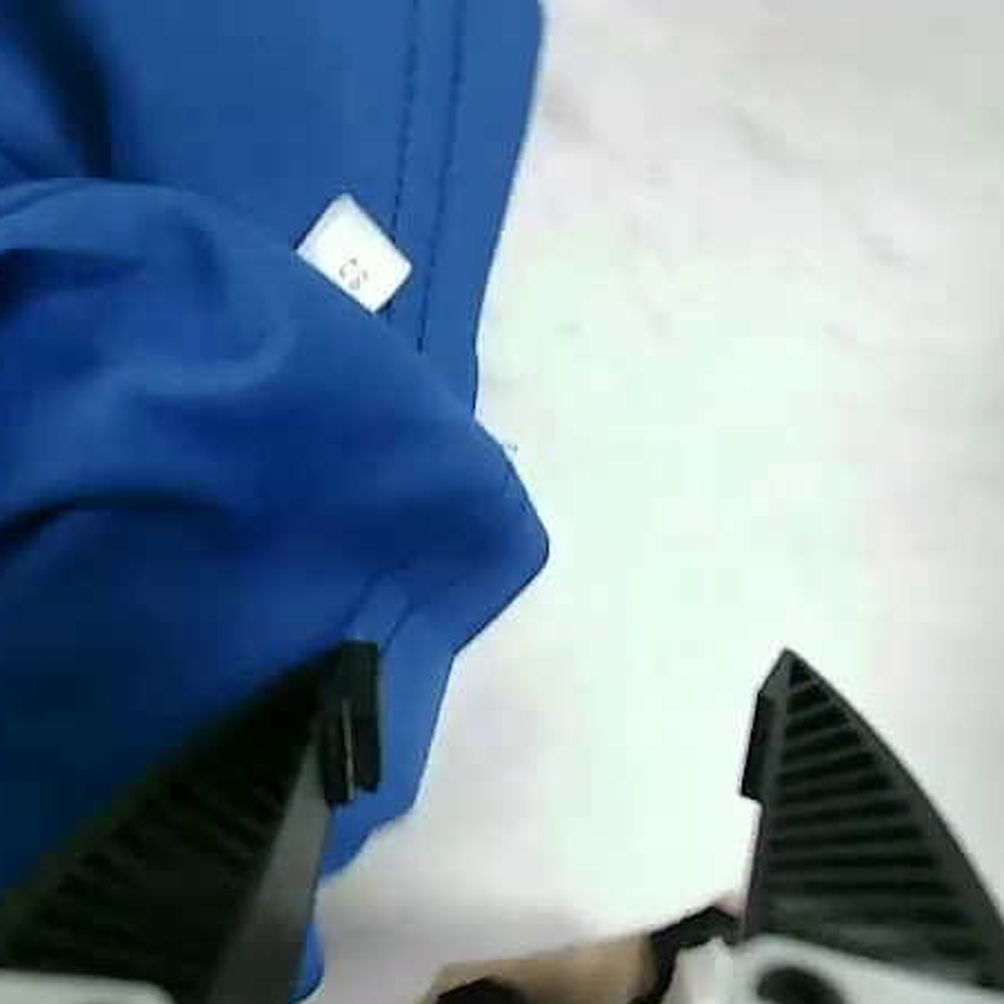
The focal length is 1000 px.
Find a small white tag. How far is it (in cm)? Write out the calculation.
Location: (354, 249)
Edges: (318, 221), (398, 289)
Apparent size = sqrt((398 - 318)**2 + (289 - 221)**2) = 105 px
Actual size ~ 1.7 cm
Distance = focal length * actual size / apparent size = 1000 * 1.7 / 105 = 16.2 cm
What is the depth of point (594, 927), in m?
0.229
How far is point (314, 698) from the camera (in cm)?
12.2
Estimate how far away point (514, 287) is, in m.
0.175
